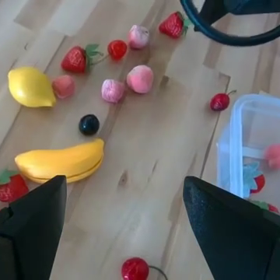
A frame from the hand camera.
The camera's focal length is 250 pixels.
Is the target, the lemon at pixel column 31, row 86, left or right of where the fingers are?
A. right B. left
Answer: B. left
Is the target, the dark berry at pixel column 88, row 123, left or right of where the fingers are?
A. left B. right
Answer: A. left
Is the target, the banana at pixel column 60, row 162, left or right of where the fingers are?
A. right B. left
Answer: B. left
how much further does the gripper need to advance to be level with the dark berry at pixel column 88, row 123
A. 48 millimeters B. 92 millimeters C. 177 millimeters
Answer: C. 177 millimeters
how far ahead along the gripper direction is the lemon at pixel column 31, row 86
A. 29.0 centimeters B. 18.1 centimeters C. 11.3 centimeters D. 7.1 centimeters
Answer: B. 18.1 centimeters
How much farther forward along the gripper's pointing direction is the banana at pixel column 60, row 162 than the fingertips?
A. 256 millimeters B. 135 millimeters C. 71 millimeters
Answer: B. 135 millimeters
